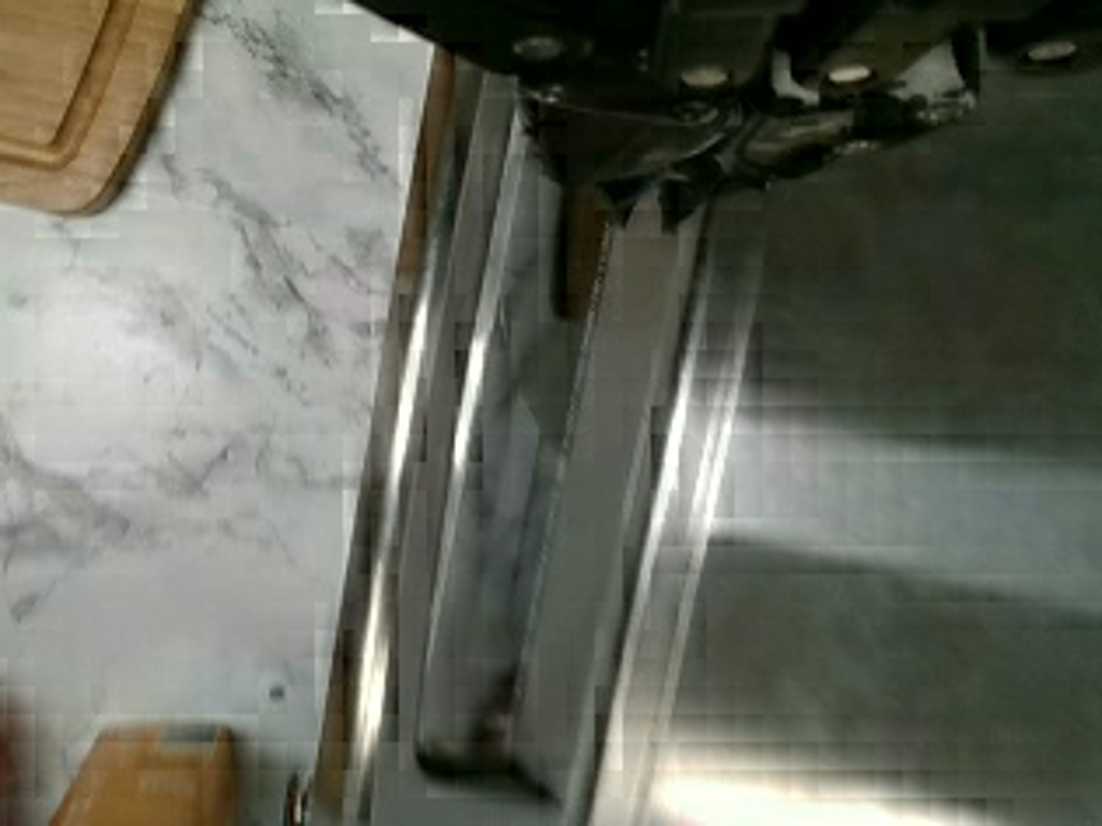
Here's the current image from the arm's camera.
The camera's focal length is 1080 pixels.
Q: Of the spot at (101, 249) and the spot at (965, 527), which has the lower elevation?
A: It's the spot at (101, 249).
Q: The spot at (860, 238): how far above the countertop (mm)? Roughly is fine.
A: Its height is 210 mm.
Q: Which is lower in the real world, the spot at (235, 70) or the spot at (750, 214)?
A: It's the spot at (235, 70).
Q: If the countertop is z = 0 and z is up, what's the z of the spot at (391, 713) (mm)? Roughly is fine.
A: Its height is 216 mm.
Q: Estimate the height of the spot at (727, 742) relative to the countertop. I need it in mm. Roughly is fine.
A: Its height is 207 mm.
